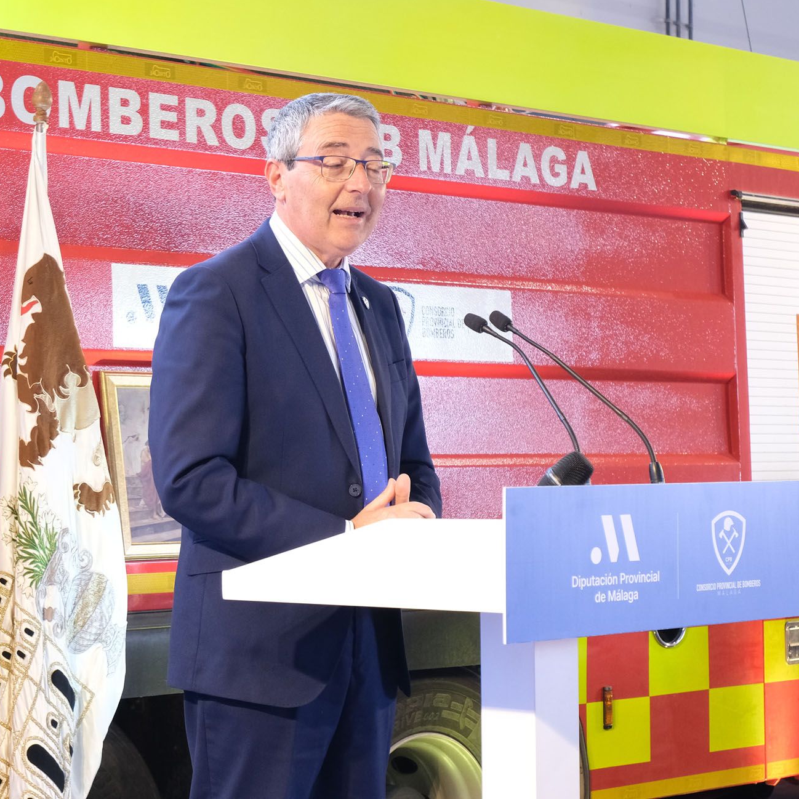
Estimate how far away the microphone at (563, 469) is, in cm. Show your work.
Edge pixels: (545, 472), (593, 470)
Physical size across the view ≈ 6.5 cm
Size in the image = √((593 - 545)² + (472 - 470)²) = 48 px
Focal length ≈ 1160 px
Depth = focal length × physical size / size in the image = 1160 × 6.5 / 48 = 157.1 cm
